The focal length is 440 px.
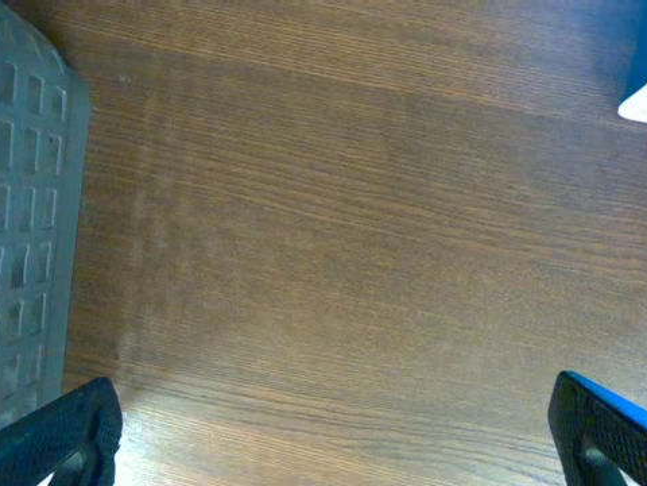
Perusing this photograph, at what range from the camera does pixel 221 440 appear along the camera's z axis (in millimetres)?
351

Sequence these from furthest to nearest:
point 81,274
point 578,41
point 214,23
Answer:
point 81,274, point 214,23, point 578,41

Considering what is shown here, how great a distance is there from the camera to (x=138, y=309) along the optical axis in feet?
1.163

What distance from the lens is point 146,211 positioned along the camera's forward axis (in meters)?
0.350

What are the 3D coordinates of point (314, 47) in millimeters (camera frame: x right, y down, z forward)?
(-6, -146, 328)

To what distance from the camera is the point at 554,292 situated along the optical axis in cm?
31.6

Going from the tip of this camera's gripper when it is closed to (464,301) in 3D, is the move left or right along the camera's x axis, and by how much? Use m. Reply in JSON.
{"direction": "right", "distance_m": 0.103}

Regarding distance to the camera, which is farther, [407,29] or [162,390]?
[162,390]

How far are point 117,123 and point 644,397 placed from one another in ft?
1.482

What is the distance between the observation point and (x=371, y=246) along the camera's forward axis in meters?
0.330

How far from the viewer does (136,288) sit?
1.161 feet

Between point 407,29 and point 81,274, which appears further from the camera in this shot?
point 81,274

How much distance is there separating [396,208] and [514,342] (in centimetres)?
13.3

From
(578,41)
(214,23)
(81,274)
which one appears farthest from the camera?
(81,274)

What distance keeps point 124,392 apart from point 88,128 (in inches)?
8.40

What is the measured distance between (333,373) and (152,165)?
8.46 inches

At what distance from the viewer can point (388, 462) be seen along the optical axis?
0.336 metres

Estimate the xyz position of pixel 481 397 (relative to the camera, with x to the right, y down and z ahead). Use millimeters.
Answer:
(120, 117, 325)

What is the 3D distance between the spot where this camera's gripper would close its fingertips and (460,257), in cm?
25.0

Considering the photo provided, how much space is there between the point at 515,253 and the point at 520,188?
0.048 meters

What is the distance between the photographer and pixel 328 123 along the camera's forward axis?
12.99 inches

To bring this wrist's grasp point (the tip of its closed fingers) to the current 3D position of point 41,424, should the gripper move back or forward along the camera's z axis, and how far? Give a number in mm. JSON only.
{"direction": "back", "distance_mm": 19}

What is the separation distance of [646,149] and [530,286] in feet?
0.419

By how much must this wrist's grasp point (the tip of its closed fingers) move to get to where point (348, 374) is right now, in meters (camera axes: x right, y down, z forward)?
(0.017, 0.067, 0.242)

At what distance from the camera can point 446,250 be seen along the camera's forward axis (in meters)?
0.324

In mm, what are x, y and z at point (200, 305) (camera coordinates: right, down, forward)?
(-97, 49, 348)

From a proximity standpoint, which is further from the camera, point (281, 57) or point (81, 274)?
point (81, 274)
